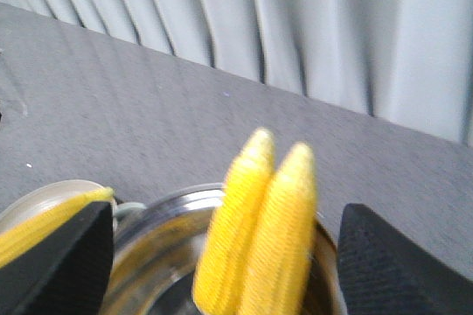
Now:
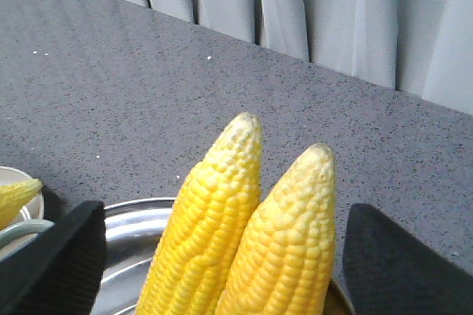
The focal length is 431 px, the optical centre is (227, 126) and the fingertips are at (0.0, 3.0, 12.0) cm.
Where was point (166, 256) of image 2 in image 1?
[223, 211]
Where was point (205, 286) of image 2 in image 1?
[247, 227]
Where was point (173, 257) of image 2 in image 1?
[228, 211]
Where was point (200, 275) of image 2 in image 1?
[244, 220]
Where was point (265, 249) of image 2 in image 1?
[280, 198]
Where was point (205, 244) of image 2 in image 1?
[246, 201]
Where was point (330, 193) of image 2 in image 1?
[313, 168]
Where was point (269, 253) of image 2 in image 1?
[282, 200]
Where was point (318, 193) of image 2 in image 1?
[306, 167]
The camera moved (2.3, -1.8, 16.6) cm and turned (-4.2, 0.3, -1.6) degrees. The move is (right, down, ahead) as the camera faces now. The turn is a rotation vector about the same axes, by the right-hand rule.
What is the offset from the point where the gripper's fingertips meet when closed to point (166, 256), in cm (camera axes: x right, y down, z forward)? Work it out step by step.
Match in image 1: (223, 211)
Lens distortion: small
Corrected for the turn = (223, 211) rotated by (4.2, -0.3, 1.6) degrees = (219, 178)
Parallax in y = 178 − 256 = -78 px
Pixels from centre = 178 − 126 = 52 px
Depth = (focal length × move down − pixels from centre × move ahead) / parallax = (431 × (-1.8) − 52 × 16.6) / (-78) = (-775.8 − 863.2) / (-78) = -1639 / (-78) = 21.0 cm
Right of the camera = (x − centre x) × depth / focal length = (166 − 227) × 21.0 / 431 = -3.0 cm
Down from the camera = (y − centre y) × depth / focal length = (256 − 126) × 21.0 / 431 = 6.3 cm
From the fingertips = (right, down, depth) − fingertips = (-3.0, 6.3, 21.0) − (0.0, 3.0, 12.0) = (-3.0, 3.3, 9.0) cm
Would closing now pinch that exact spot? no
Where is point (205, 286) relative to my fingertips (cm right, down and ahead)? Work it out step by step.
Match in image 1: (247, 227)
Lens distortion: small
Corrected for the turn = (247, 227) rotated by (4.2, -0.3, 1.6) degrees = (242, 195)
Parallax in y = 195 − 286 = -91 px
Pixels from centre = 195 − 126 = 69 px
Depth = (focal length × move down − pixels from centre × move ahead) / parallax = (431 × (-1.8) − 69 × 16.6) / (-91) = (-775.8 − 1145.4) / (-91) = -1921.2 / (-91) = 21.1 cm
Right of the camera = (x − centre x) × depth / focal length = (205 − 227) × 21.1 / 431 = -1.1 cm
Down from the camera = (y − centre y) × depth / focal length = (286 − 126) × 21.1 / 431 = 7.8 cm
From the fingertips = (right, down, depth) − fingertips = (-1.1, 7.8, 21.1) − (0.0, 3.0, 12.0) = (-1.1, 4.8, 9.1) cm
Would closing now pinch that exact spot? no
